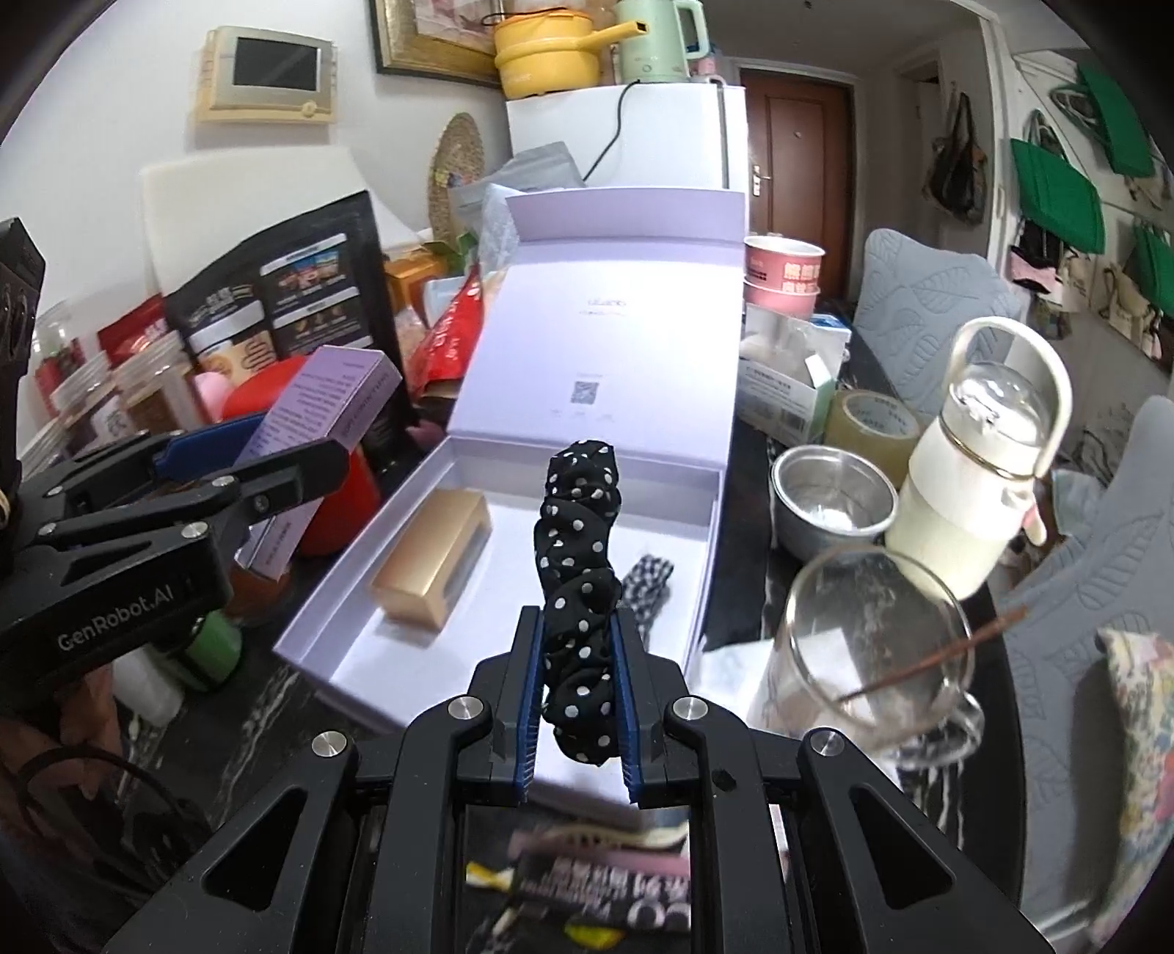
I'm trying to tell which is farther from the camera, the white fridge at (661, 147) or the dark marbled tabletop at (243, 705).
The white fridge.

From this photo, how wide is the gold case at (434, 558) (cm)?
5.5cm.

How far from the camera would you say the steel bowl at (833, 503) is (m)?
0.315m.

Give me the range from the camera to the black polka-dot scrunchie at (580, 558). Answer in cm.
12.7cm.

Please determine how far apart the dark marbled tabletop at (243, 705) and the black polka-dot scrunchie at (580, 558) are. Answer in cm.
29.8cm.

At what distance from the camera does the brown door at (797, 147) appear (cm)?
236.6cm.

